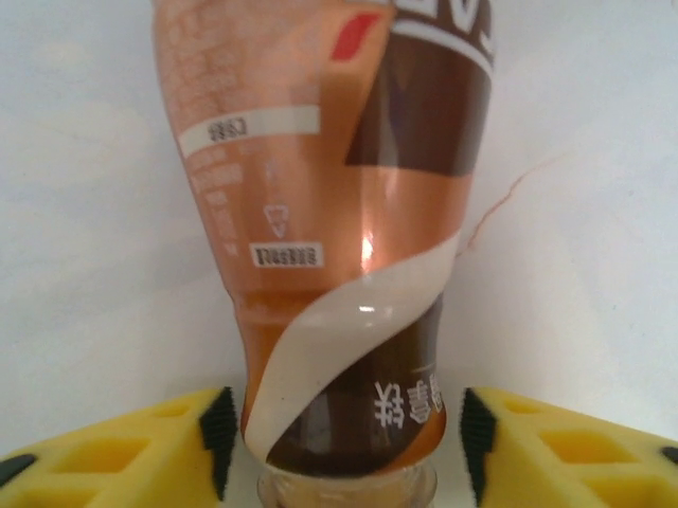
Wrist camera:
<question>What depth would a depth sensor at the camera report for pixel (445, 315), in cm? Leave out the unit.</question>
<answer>10.1</answer>
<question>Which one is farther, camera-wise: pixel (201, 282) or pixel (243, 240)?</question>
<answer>pixel (201, 282)</answer>
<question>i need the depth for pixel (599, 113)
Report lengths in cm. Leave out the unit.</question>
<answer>10.9</answer>
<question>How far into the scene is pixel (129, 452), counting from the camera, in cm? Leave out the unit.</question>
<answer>7.3</answer>
